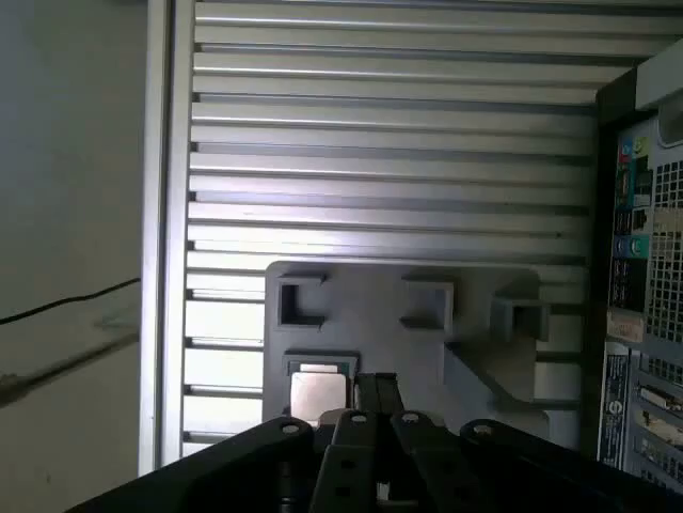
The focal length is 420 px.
Query: Distance of pixel (204, 326) from the lens? Roughly is fine. Tell me briefly.
Result: Estimated at 345 mm.
Query: Looking at this photo, what's the depth of pixel (320, 274)? Roughly is fine. Tell me briefly.
Result: Depth: 332 mm.
Query: how about pixel (572, 43), is it farther than 600 mm from the camera
Result: No.
Query: Pixel (335, 198) or pixel (116, 475), farther from camera? Answer in a sentence.
Result: It's pixel (116, 475).
Query: Between pixel (335, 198) and pixel (572, 43), how far is it? Roughly is fine. Tell me briefly.
Result: approx 223 mm
Query: How far apart are pixel (116, 475) and pixel (316, 59) in real space, point to point? Roughly is fine. Tell me briefly.
Result: About 1314 mm, straight-line.
Query: Tell me how far into the scene pixel (416, 73) sits, measured from the camera. Roughly is fine. Answer in a sentence.
Result: I'd estimate 333 mm.
Query: Using depth, how far is pixel (204, 326) from pixel (320, 274)? Roughly is fine. Tell me briefly.
Result: Somewhere around 106 mm.
